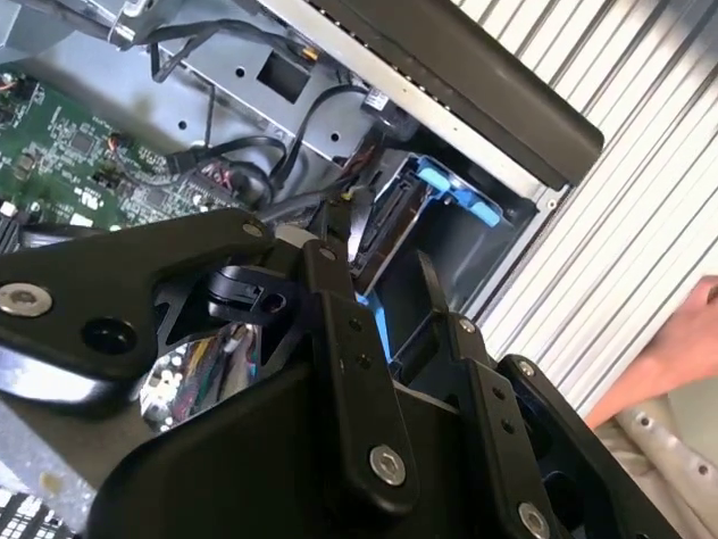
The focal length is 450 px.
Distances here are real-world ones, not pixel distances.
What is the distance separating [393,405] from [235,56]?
0.730 ft

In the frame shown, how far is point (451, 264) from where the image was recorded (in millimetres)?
272

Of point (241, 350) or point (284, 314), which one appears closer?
point (284, 314)

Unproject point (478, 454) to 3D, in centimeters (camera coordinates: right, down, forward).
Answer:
(2.1, 3.2, 7.8)

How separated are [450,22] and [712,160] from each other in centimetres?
36.7

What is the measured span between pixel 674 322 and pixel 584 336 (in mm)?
228

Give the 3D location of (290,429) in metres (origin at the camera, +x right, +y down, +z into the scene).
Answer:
(-0.011, 0.025, 0.071)

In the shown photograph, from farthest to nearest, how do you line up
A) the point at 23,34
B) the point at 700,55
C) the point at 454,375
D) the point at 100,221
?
the point at 700,55
the point at 100,221
the point at 23,34
the point at 454,375

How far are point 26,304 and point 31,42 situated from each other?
0.249 m

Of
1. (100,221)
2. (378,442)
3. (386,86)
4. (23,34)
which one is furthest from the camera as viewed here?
(100,221)

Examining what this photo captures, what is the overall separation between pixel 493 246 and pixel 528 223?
27 mm

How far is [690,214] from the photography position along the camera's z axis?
0.427 m

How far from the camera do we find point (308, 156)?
349 millimetres

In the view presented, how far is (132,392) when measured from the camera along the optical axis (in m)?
0.064

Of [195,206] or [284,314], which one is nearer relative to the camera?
[284,314]

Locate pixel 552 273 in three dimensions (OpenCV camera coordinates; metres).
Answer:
(0.180, 0.004, 0.419)

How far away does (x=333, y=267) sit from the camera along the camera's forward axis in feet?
0.370

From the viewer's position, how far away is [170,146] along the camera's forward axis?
328 millimetres

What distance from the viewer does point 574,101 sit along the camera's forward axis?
1.225 ft

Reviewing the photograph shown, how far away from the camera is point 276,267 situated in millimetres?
108

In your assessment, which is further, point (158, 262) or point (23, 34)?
point (23, 34)

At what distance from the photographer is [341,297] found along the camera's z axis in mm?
97

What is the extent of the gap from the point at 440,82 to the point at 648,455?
0.750m
